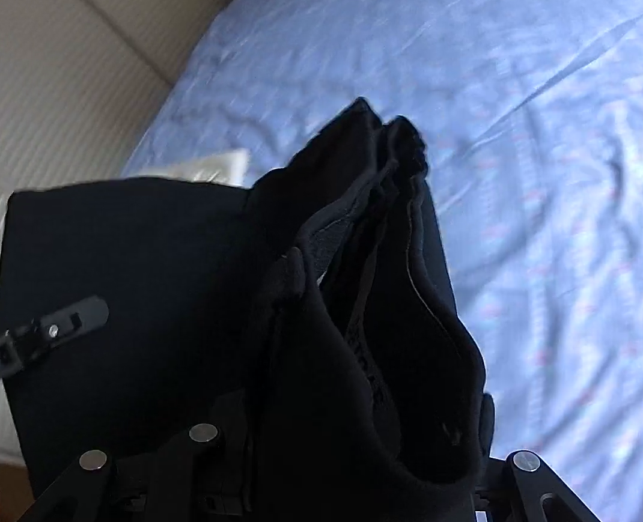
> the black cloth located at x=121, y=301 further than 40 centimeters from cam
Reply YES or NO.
NO
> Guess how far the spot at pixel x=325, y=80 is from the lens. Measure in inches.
22.9 inches
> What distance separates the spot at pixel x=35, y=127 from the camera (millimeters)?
999 millimeters
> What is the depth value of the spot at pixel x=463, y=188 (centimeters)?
38.1 centimeters
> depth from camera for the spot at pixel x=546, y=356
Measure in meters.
0.278 meters
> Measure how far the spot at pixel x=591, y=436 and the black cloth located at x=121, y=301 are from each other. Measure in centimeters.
37.2 centimeters
